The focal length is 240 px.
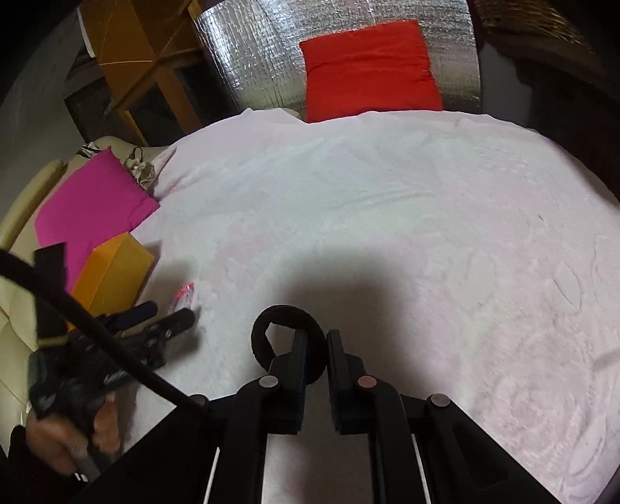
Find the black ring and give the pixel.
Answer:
(270, 318)

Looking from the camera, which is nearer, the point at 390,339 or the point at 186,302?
the point at 390,339

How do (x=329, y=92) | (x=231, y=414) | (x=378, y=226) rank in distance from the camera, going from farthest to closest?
(x=329, y=92) → (x=378, y=226) → (x=231, y=414)

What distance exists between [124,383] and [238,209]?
258 millimetres

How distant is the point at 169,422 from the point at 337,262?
0.17 meters

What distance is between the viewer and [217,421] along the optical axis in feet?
0.20

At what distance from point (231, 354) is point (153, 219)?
0.46 meters

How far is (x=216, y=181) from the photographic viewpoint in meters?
0.44

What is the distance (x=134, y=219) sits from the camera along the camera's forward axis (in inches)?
18.68

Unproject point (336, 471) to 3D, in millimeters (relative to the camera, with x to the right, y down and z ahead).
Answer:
(14, 115, 104)

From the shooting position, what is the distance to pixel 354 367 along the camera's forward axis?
0.290 ft

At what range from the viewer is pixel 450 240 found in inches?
6.98

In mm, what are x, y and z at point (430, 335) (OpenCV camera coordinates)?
(77, 40, 139)

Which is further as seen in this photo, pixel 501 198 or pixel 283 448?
pixel 501 198

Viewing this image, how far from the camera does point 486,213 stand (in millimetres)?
182

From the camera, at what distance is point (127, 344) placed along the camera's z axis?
0.421 ft

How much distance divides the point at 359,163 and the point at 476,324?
0.25 meters

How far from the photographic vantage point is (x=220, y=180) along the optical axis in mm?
434
